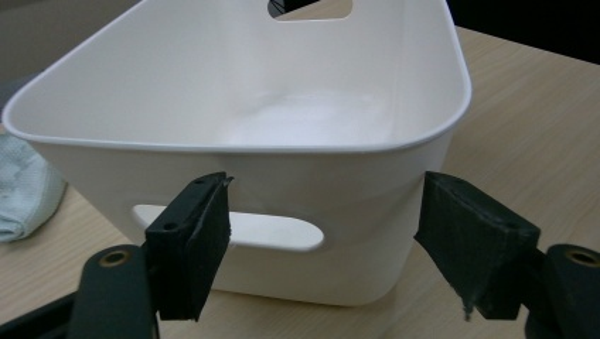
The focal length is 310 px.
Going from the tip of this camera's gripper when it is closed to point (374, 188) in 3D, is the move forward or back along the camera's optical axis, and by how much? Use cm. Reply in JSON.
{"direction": "back", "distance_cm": 2.2}

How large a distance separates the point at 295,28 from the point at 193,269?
11.97 inches

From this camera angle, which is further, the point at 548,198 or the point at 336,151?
the point at 548,198

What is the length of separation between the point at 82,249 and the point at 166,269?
0.241 m

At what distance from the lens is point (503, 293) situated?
0.068 meters

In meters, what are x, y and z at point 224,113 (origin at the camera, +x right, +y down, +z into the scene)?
(-0.080, -0.059, 0.323)

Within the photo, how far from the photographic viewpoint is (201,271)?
2.97 inches

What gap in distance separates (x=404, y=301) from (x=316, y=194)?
143mm

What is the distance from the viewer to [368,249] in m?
0.131

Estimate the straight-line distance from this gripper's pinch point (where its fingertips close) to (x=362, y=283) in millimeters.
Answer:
81

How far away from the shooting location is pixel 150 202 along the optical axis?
12.9 cm

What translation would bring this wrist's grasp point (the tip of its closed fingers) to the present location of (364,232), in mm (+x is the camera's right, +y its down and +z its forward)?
(15, 16, 2)

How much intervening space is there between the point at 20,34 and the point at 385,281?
1709 mm

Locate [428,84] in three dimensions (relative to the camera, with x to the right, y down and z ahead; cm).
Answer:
(7.6, -5.1, 18.3)

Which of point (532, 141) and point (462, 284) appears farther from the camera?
point (532, 141)

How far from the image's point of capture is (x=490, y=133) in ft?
0.971

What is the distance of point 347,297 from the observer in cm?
18.3

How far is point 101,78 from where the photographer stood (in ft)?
0.601

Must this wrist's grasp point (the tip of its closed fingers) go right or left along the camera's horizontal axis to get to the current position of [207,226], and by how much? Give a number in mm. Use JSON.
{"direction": "left", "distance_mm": 33}

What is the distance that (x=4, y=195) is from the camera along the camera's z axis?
28.7cm

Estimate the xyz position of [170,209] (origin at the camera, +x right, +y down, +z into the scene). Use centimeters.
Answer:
(-3.2, 1.0, 7.5)

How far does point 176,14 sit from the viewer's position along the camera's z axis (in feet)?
0.808

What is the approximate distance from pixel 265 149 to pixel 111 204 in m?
0.099

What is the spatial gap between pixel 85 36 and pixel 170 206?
5.512 feet

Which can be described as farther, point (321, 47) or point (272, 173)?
point (321, 47)

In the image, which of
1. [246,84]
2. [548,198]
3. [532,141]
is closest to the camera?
[548,198]

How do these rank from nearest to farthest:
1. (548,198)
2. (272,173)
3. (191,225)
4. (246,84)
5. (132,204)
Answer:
(191,225) → (272,173) → (132,204) → (548,198) → (246,84)
